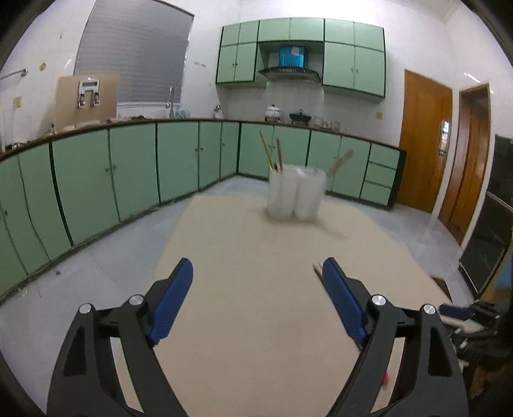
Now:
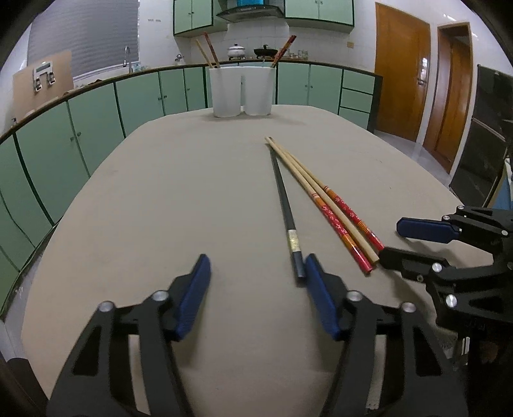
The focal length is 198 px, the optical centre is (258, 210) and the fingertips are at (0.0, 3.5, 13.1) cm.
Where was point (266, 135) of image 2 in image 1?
[316, 259]
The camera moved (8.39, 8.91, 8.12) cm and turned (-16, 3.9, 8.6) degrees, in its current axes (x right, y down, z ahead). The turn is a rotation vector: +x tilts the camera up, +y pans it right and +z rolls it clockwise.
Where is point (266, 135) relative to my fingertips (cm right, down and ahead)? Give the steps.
Match in image 1: (316, 259)
Lens distortion: too large to triangulate
Estimated depth ≈ 32.3 cm
Right of the camera ≈ 1.5 cm
Down from the camera ≈ -12.9 cm
Offset = (right, down, depth) - fingertips = (1.5, -12.9, 32.3) - (0.0, 3.5, 13.1) = (1.5, -16.4, 19.2) cm
If I closed now, would that point be between the fingertips? no
